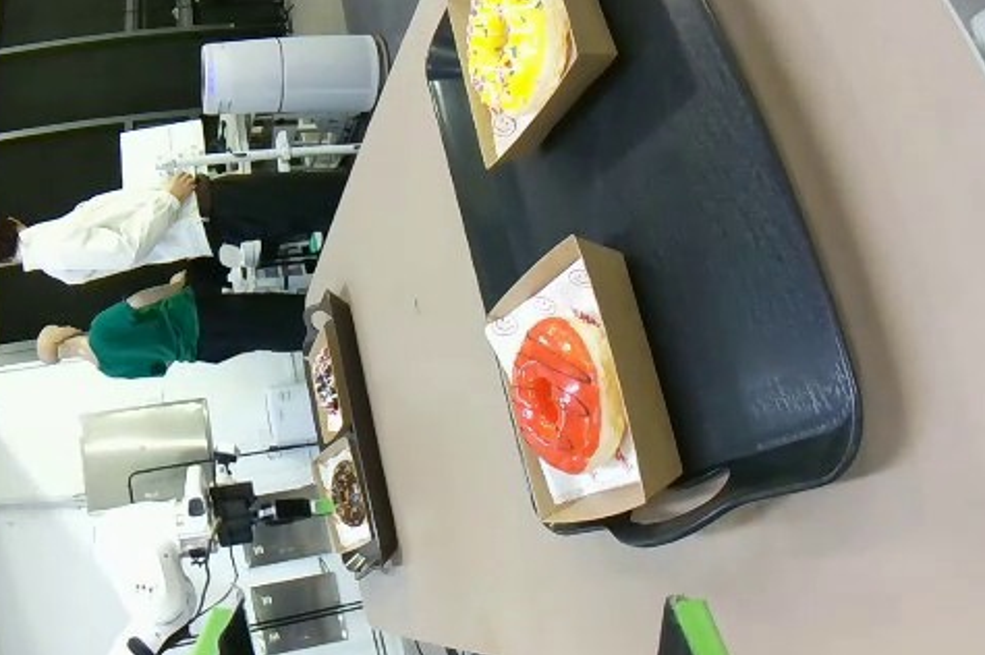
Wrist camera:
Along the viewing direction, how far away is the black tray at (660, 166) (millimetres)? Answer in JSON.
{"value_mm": 355}
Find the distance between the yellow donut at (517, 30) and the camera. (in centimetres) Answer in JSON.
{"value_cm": 39.3}
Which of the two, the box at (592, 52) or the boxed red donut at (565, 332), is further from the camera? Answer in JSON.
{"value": "boxed red donut"}
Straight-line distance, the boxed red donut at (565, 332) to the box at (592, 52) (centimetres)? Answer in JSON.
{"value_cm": 15.4}
